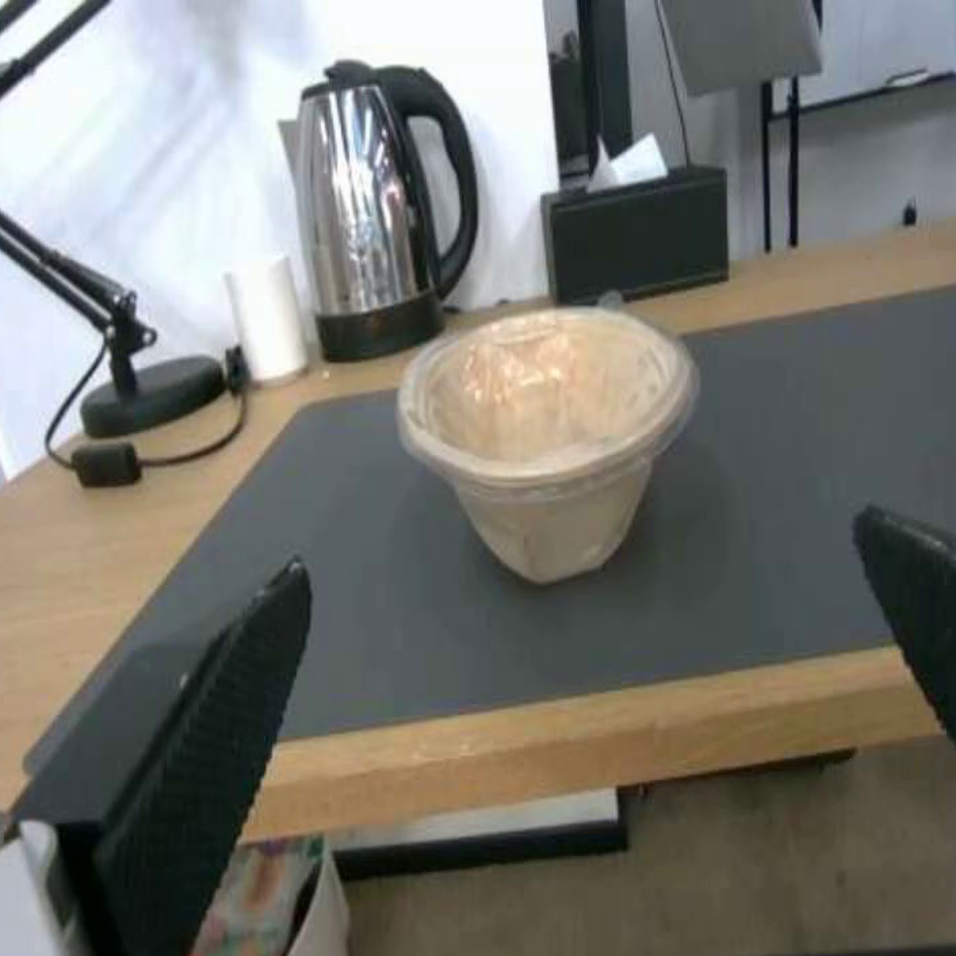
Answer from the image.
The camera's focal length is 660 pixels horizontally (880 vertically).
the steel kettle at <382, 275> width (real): 0.200 metres
